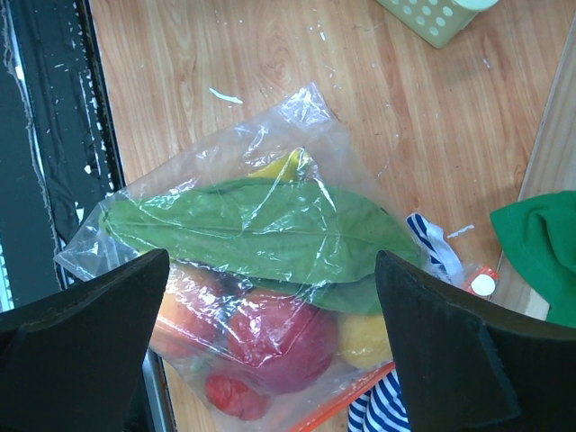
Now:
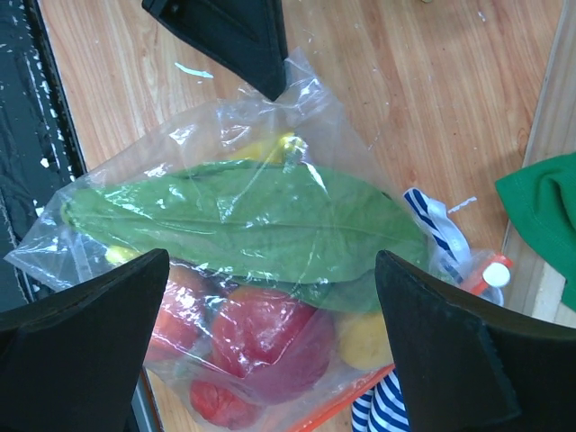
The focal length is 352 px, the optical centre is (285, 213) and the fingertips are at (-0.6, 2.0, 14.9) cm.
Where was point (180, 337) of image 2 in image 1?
[202, 331]
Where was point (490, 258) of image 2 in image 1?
[479, 270]
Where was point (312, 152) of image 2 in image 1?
[321, 171]
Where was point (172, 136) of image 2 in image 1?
[202, 153]
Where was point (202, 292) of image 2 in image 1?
[221, 290]
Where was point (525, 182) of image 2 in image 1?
[515, 215]
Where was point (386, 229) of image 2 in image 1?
[384, 239]
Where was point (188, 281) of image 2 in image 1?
[209, 281]
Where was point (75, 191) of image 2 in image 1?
[113, 202]
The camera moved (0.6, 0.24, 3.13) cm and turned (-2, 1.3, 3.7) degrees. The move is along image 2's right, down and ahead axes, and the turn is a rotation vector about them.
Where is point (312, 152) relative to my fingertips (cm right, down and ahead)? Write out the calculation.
Same point in image 1: (321, 171)
Lens distortion: too large to triangulate
Depth by eye ≈ 22.3 cm
Right of the camera = (x - centre x) × depth / focal length = (312 - 285) × 22.3 / 352 = 1.7 cm
Down from the camera = (y - centre y) × depth / focal length = (152 - 213) × 22.3 / 352 = -3.9 cm
Offset = (right, down, depth) - fingertips = (1.7, -3.9, 22.3) - (-0.6, 2.0, 14.9) = (2.3, -5.9, 7.4) cm
If I closed now, would that point be between the fingertips? no
